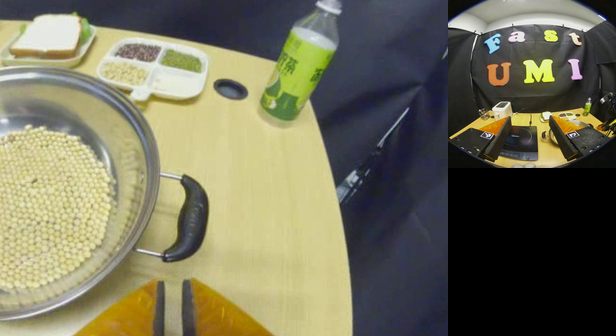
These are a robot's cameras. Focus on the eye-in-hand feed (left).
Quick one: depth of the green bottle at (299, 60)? About 33.7 cm
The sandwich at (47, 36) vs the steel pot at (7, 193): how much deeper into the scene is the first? About 16.8 cm
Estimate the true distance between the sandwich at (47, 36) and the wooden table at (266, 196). About 42.0 cm
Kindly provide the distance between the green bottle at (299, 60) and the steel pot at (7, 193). About 34.5 cm
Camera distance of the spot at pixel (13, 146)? About 24.3 cm
